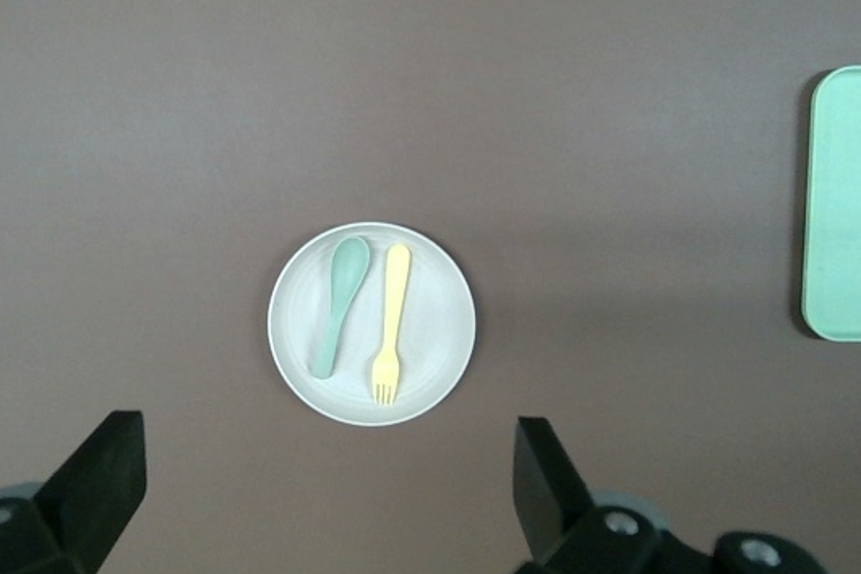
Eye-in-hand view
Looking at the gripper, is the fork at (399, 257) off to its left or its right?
With the gripper as reference, the fork at (399, 257) sits to the right.
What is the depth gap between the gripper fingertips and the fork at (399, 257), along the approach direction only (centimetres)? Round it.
The fork at (399, 257) lies ahead of the gripper tips, along the gripper axis, by 45 cm.
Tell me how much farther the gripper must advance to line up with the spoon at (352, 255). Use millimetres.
Only counting the approach direction, the spoon at (352, 255) is forward of the fingertip plane by 443 mm.
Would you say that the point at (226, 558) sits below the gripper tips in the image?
Yep.
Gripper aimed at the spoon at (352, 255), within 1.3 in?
Yep
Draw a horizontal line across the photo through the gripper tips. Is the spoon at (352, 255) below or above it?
In the photo, the spoon at (352, 255) is above the gripper tips.
